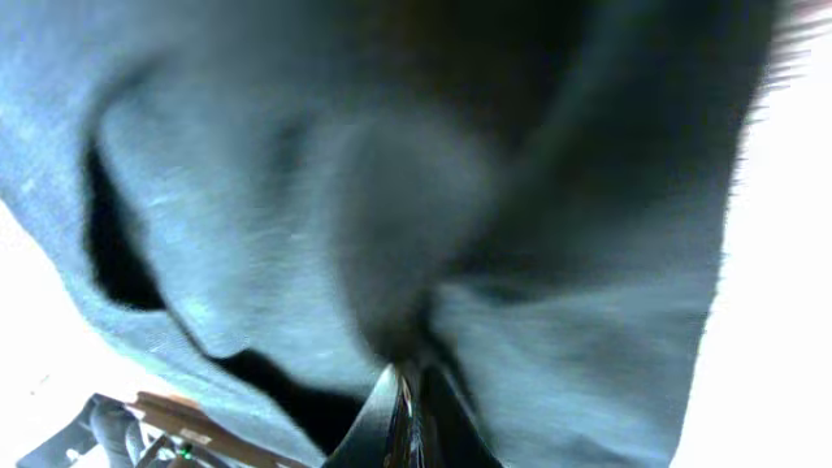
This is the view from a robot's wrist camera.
Measured at the fingertips, my distance to the fabric at pixel x=389, y=195 is 4.6 cm.
